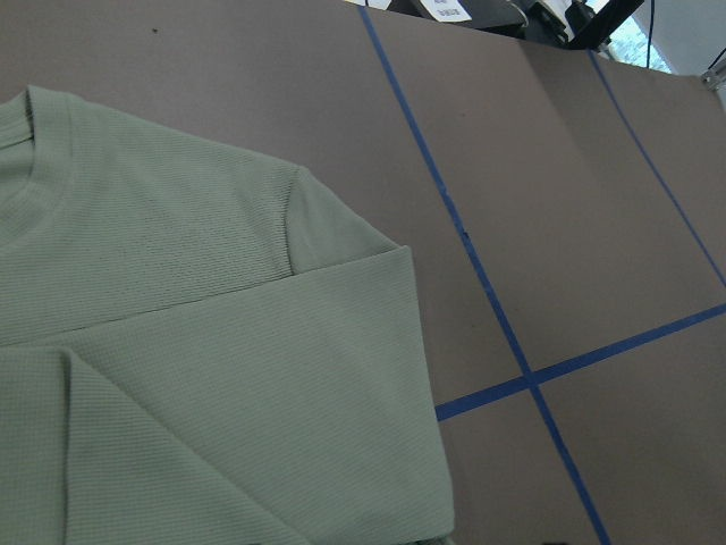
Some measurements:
Tell me the distance from the camera to point (x=466, y=194). (in cm)
Answer: Looks like 47.9 cm.
Depth reading at point (x=719, y=479)? (in cm)
Answer: It's 46.7 cm away.
What's the depth to point (x=187, y=281)? (in cm)
Answer: 31.1 cm.
Compute the depth difference, point (x=390, y=267) minus point (x=30, y=461). (in cm)
Answer: Something like 15.0 cm.
I'd like the distance from the camera to point (x=565, y=485). (in cm)
Answer: Close to 37.9 cm.
Give me the range from the camera to point (x=326, y=348). (in cm)
Answer: Looks like 33.4 cm.
distance from point (x=326, y=348) to point (x=390, y=267)? (in cm)
Answer: About 8.3 cm.
